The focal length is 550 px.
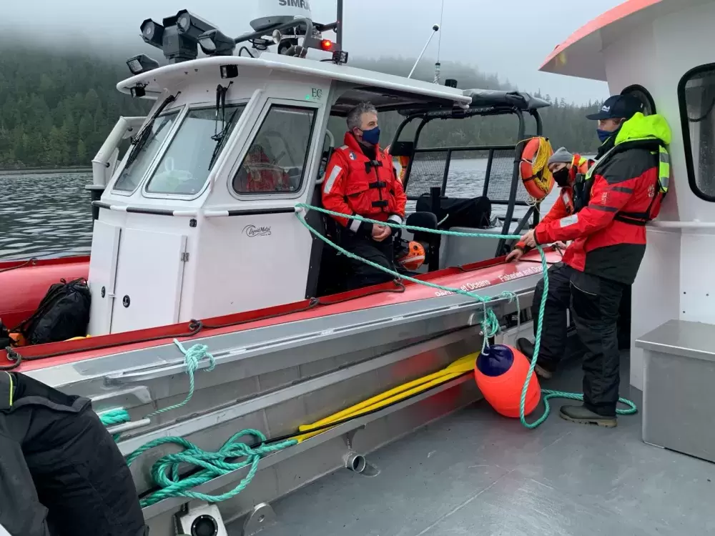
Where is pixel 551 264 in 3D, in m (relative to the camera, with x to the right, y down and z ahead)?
(1.33, -0.02, 3.76)

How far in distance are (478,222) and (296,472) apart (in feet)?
9.37

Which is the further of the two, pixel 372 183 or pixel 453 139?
pixel 453 139

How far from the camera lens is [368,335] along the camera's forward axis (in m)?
2.52

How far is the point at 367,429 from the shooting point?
108 inches

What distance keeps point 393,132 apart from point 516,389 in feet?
9.48

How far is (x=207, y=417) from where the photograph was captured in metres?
2.03

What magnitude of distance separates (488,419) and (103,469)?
226 centimetres

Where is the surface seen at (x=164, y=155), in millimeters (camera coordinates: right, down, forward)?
(-1035, -602, 2938)

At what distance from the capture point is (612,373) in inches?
117

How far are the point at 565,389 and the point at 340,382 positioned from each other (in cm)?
181

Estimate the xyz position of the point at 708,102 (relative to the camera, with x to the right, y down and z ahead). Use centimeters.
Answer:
(185, -87, 290)

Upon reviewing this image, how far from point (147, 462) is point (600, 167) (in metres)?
2.50

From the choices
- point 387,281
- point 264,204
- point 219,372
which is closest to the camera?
point 219,372

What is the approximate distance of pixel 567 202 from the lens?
3863 millimetres

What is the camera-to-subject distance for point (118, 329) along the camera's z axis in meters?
2.90

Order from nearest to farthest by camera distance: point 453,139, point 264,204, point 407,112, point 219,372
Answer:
point 219,372
point 264,204
point 407,112
point 453,139

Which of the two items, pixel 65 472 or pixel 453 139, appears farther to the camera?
pixel 453 139

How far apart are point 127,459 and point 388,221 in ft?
6.48

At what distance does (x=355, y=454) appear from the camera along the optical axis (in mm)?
2611

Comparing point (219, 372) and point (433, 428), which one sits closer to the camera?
point (219, 372)

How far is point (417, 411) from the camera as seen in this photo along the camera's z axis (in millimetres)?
3016

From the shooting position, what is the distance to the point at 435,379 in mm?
2926
